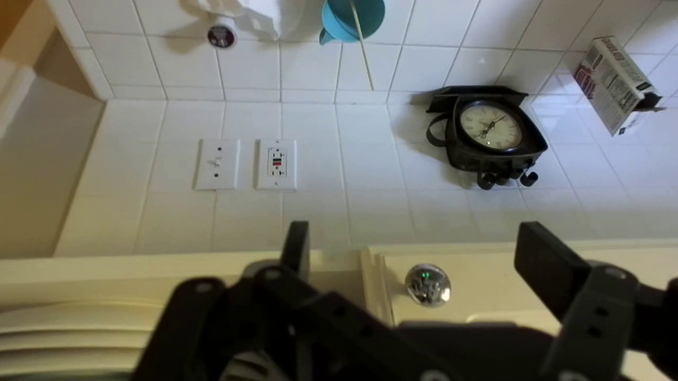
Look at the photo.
The width across the round metal knob works out to 3.0 cm.
The range from the camera to the round metal knob is 25.5 cm.
